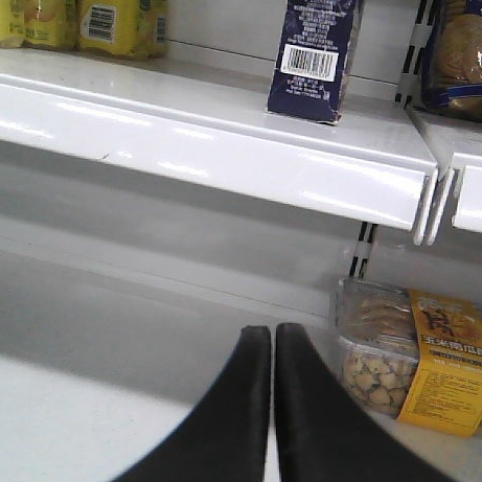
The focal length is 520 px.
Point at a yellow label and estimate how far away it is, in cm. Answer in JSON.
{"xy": [457, 376], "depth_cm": 47.2}
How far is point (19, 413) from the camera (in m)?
0.462
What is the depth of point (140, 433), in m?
0.461
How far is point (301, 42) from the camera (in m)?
0.290
